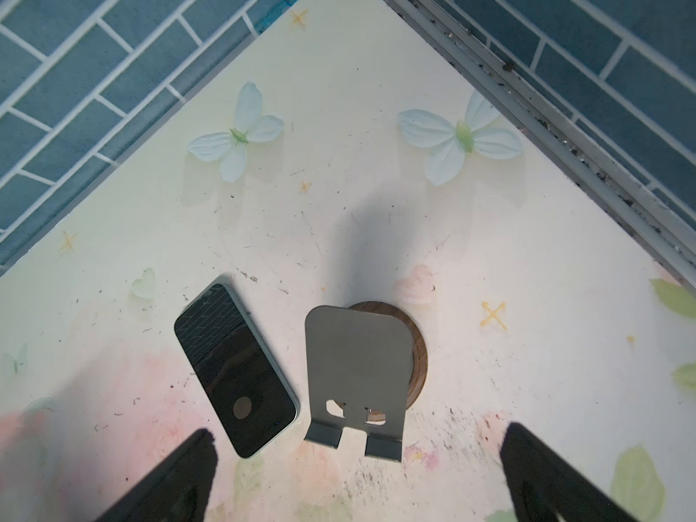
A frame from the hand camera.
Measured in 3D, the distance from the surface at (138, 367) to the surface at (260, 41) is 377 millimeters.
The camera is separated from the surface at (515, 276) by 245 millimeters.
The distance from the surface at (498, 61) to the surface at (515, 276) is 243 millimeters.
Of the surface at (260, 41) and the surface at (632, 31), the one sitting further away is the surface at (260, 41).
